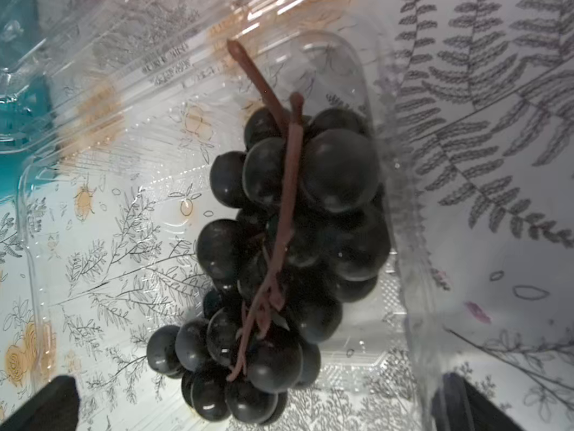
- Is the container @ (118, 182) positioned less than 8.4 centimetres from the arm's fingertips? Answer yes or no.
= No
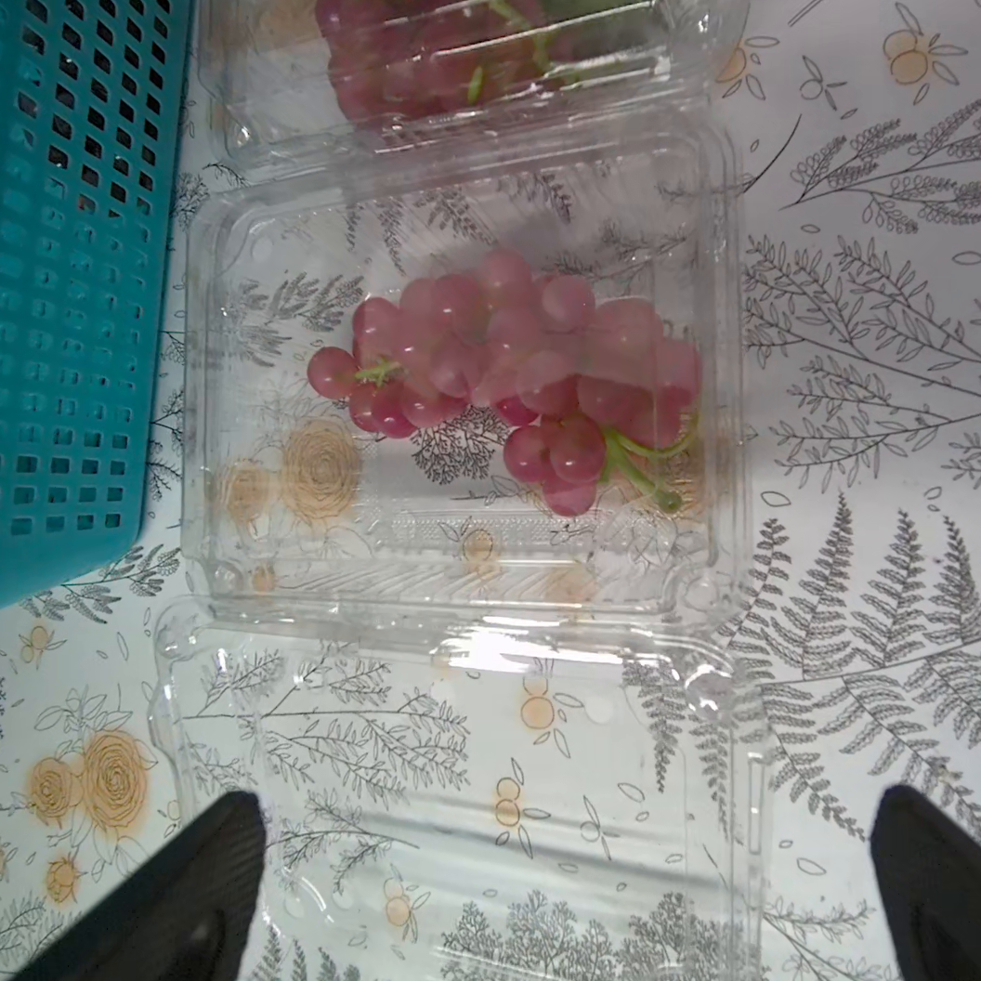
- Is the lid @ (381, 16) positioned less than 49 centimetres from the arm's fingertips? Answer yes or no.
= Yes
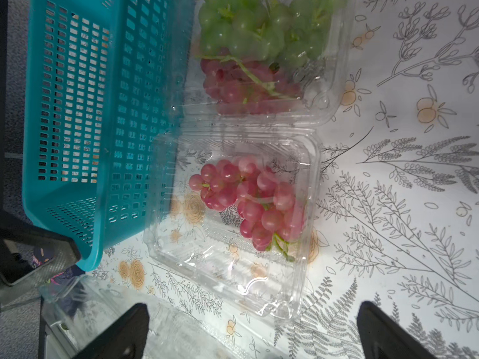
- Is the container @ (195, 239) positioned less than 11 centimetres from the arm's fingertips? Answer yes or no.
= No
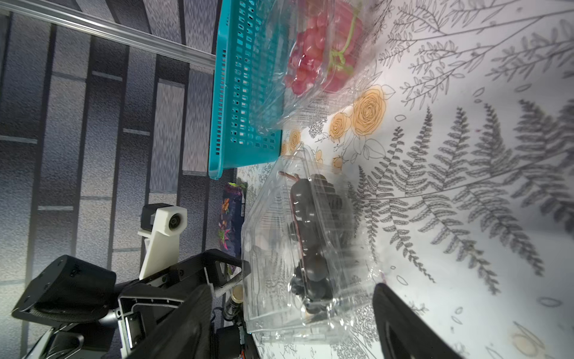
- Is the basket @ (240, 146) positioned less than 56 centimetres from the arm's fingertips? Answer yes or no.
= Yes
